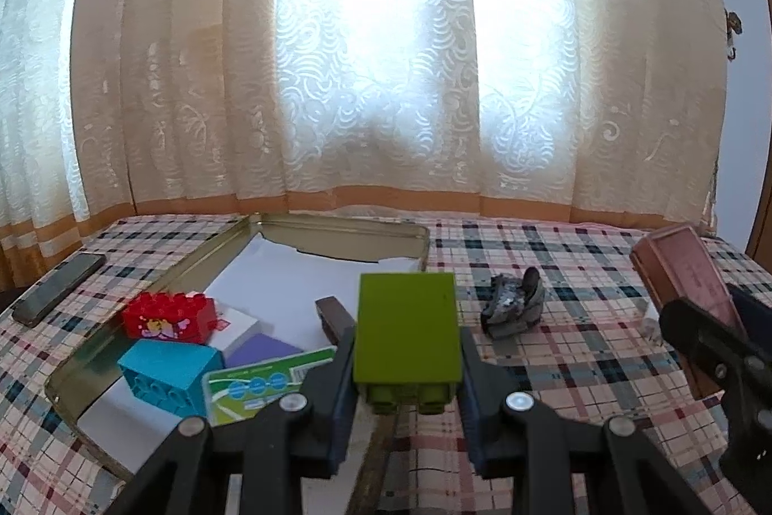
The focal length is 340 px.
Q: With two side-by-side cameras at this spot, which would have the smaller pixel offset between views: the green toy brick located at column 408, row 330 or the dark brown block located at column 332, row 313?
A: The dark brown block
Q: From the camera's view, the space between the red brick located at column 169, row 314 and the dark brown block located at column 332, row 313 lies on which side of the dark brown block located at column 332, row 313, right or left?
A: Left
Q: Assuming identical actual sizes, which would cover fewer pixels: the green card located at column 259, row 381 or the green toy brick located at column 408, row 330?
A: The green card
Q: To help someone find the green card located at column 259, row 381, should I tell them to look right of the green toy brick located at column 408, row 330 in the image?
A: No
